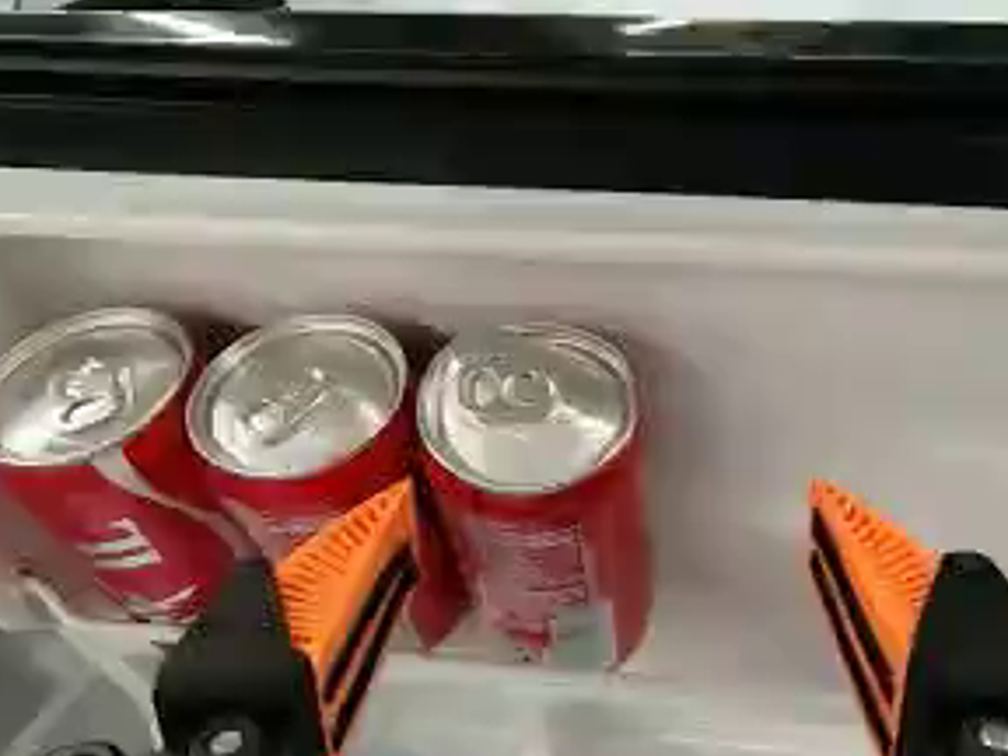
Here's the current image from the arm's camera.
Question: depth from camera for the outermost can located at (302, 411)
(in centimeters) Answer in JSON.
Answer: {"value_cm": 20.3}

Question: depth from camera for the red metal can located at (526, 411)
(in centimeters) Answer in JSON.
Answer: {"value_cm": 19.8}

Question: Using depth, how far is the outermost can located at (302, 411) from the red metal can located at (526, 411), in centimeters? Answer in JSON.
Answer: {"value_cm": 5.5}

Question: longest dimension the red metal can located at (526, 411)
(in centimeters) Answer in JSON.
Answer: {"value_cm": 9.4}

